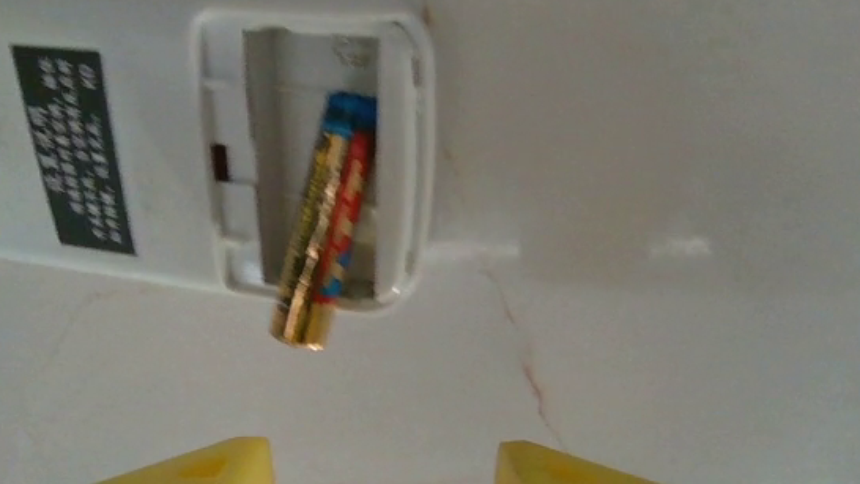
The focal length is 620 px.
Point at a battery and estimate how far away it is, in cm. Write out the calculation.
Position in the image: (350, 112)
Edge pixels: (293, 345), (352, 94)
Size in the image = √((352 - 293)² + (345 - 94)²) = 258 px
Real size ≈ 4.4 cm
Depth = focal length · real size / size in the image = 620 · 4.4 / 258 = 10.6 cm
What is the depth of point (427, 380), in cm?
13.2
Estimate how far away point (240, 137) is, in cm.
10.1
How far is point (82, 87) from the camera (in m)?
0.101
